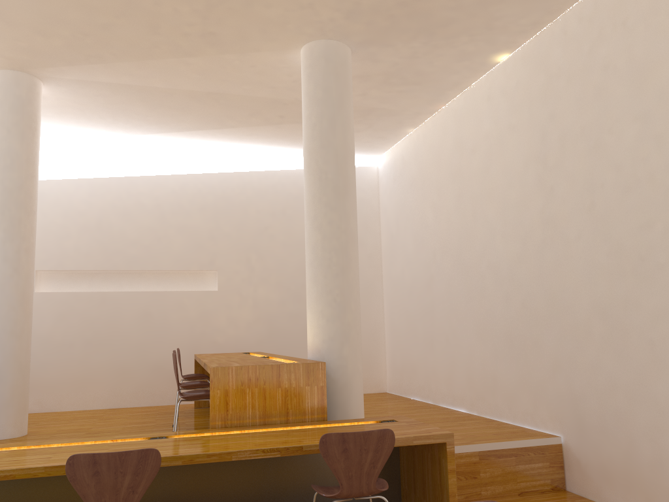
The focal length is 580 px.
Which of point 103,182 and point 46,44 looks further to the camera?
point 103,182

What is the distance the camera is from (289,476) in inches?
144

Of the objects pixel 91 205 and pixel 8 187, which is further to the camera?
pixel 91 205

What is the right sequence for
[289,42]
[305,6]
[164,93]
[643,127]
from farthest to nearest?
[164,93]
[289,42]
[305,6]
[643,127]

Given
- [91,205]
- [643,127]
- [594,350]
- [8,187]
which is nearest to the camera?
[643,127]

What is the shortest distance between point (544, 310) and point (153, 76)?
159 inches

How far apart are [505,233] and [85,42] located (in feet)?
12.7

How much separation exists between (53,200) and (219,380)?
177 inches

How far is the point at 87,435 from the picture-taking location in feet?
16.2

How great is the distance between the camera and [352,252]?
4.53 m

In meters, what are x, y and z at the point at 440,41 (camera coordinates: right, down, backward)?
(0.86, -1.71, -4.72)

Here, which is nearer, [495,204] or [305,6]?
[305,6]

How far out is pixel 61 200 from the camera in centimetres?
703

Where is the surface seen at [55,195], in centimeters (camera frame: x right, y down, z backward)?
(-338, -68, -702)

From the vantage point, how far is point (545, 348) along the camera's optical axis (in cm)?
446

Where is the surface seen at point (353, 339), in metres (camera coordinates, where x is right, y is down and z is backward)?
(0.14, 0.68, -4.42)

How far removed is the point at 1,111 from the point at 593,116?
16.2 feet

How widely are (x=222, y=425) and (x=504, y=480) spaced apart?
2019mm

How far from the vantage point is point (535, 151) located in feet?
15.1

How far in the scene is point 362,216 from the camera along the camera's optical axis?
8.02 meters

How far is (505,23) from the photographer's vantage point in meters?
4.44

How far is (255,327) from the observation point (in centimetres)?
742

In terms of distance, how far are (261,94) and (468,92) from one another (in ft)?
6.77
